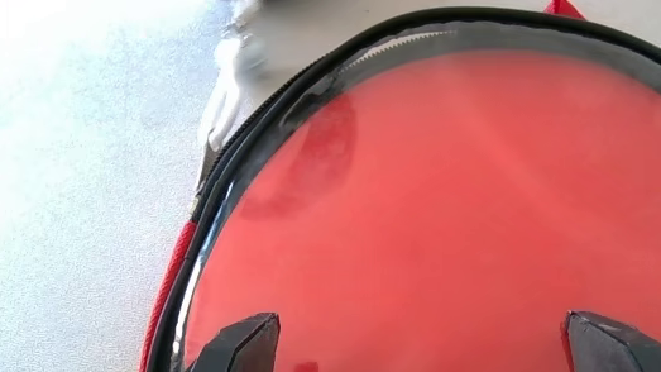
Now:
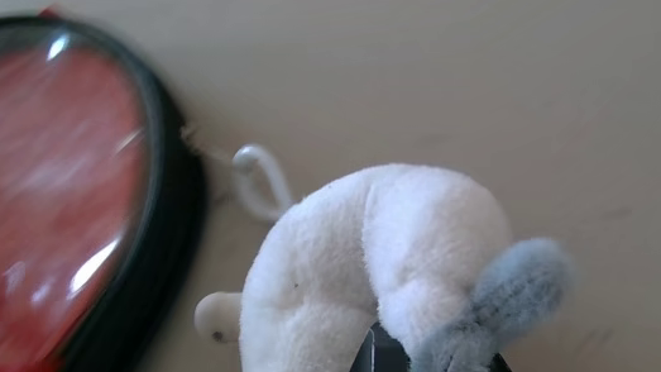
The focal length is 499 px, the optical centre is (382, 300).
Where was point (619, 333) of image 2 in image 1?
out of view
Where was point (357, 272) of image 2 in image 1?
out of view
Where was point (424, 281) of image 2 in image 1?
out of view
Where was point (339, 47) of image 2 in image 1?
out of view
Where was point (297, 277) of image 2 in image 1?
out of view
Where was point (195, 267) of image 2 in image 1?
out of view
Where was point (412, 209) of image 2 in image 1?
out of view
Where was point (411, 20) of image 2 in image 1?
out of view
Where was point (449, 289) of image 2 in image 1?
out of view
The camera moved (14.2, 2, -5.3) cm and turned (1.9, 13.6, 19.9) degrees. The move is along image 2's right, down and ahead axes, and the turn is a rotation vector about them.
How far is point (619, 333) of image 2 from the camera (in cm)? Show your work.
In image 1: out of view, so can't triangulate
Estimated depth ~ 14.2 cm
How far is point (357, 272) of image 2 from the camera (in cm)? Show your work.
In image 1: out of view, so can't triangulate
Estimated depth ~ 11.7 cm
